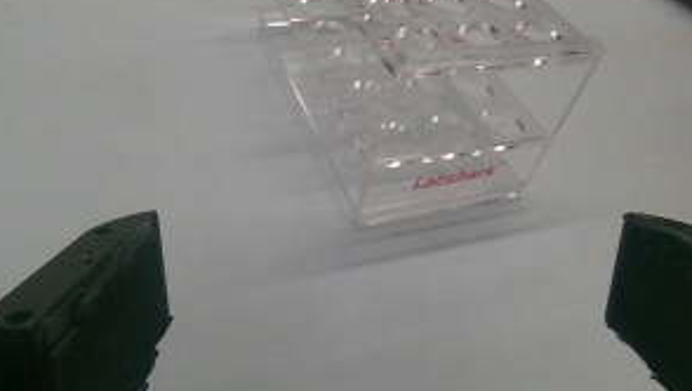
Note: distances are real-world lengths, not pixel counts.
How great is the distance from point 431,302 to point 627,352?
71 mm

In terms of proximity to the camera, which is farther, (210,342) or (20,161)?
(20,161)

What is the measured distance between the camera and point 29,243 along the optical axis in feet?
0.559

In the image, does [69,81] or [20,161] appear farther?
[69,81]

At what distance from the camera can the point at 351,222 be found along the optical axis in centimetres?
20.1

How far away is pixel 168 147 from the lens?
215 millimetres

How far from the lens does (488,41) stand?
172 millimetres

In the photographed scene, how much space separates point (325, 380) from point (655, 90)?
27.4cm

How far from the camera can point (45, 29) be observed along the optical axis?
0.261m

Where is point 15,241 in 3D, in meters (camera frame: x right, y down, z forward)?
(-0.113, 0.016, 0.170)

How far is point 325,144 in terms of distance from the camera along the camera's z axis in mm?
231

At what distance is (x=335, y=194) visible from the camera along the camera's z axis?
0.691ft

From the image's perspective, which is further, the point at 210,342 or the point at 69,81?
the point at 69,81

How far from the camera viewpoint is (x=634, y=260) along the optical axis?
93 mm

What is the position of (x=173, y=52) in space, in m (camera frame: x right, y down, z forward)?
(-0.089, -0.073, 0.265)

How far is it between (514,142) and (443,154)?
3.0cm

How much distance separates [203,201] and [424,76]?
0.096 metres

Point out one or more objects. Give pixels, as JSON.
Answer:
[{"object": "clear rack", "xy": [424, 88]}]
